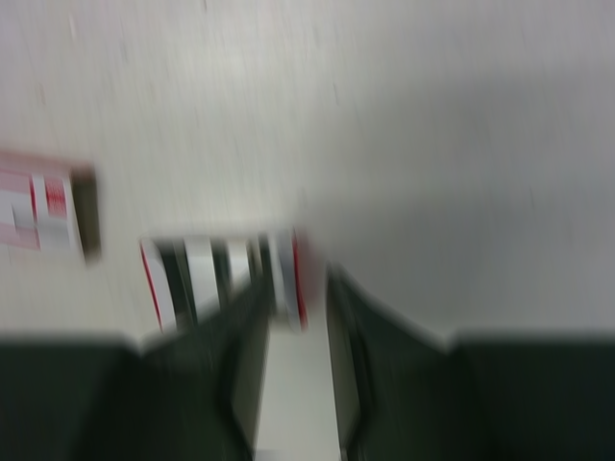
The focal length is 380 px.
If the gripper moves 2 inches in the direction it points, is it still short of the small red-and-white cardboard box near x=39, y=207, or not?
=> No
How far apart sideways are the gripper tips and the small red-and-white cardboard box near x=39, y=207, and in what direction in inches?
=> 4.3 left
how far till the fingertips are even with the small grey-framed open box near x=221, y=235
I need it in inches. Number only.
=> 0.8
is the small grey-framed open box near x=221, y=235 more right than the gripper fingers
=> No
